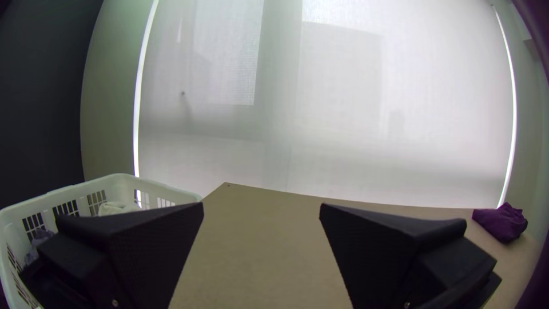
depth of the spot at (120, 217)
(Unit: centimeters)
Approximately 5.5 cm
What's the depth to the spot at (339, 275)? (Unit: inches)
Approximately 9.3 in
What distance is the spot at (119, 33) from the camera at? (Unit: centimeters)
Approximately 61.4 cm
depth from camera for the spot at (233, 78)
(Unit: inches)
Approximately 22.6 in
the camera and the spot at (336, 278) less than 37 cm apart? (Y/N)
Y
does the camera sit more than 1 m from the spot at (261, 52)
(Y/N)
N
